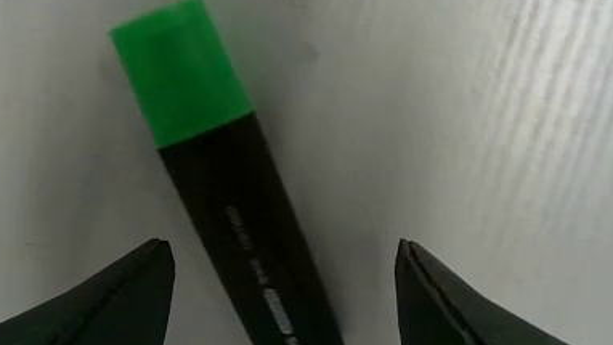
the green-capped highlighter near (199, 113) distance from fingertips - 3.9 cm.
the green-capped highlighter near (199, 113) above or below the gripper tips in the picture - Above.
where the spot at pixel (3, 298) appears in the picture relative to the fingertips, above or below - Below.
